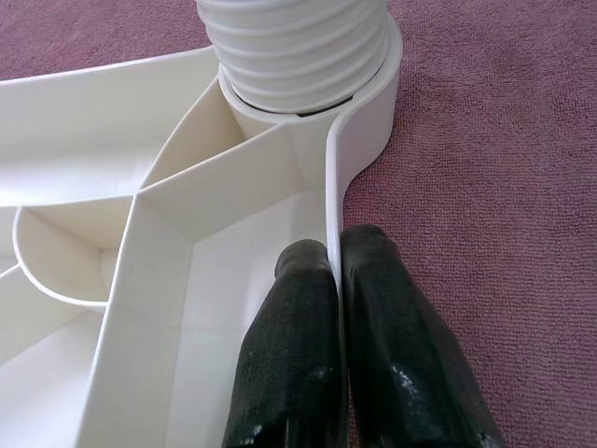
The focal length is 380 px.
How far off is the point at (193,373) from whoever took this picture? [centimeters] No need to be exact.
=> 13 cm or so.
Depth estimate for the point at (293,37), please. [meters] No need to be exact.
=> Estimated at 0.10 m.
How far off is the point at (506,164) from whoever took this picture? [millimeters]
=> It's roughly 124 mm from the lens.
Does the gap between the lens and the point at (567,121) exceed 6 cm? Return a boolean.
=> True
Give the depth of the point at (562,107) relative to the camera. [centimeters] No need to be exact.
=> The point at (562,107) sits about 13 cm away.
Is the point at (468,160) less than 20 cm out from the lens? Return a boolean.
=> True
